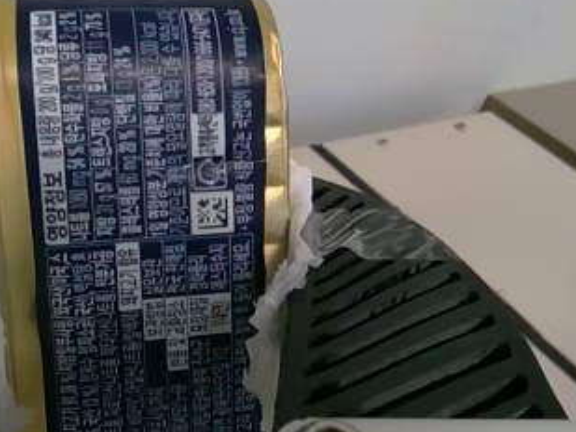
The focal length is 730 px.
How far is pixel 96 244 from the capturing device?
0.106m

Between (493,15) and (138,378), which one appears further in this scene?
(493,15)

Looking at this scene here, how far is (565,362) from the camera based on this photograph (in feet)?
2.052

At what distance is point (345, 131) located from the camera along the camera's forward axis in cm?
81.5

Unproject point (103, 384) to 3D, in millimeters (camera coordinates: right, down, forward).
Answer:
(-29, 26, 112)

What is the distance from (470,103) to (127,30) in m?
0.850

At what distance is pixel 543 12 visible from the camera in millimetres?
878

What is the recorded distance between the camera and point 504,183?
828mm

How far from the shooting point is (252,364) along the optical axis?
0.116 meters

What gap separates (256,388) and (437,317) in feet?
0.109

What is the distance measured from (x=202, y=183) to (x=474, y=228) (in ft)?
2.186

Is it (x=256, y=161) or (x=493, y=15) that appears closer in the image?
(x=256, y=161)

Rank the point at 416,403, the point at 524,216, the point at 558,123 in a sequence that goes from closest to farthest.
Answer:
the point at 416,403
the point at 524,216
the point at 558,123

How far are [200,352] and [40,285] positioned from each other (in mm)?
27

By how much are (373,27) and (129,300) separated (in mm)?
675

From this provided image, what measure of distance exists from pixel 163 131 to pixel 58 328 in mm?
34

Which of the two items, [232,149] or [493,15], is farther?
[493,15]

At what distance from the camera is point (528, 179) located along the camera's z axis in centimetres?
84.9

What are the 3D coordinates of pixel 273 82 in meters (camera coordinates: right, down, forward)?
(-0.002, -0.020, 0.109)

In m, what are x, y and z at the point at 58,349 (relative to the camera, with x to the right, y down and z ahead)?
(-0.035, 0.020, 0.108)

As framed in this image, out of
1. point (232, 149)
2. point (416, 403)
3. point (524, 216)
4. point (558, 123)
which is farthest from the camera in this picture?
point (558, 123)

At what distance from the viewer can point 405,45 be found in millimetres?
786

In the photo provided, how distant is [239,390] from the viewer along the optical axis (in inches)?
4.67
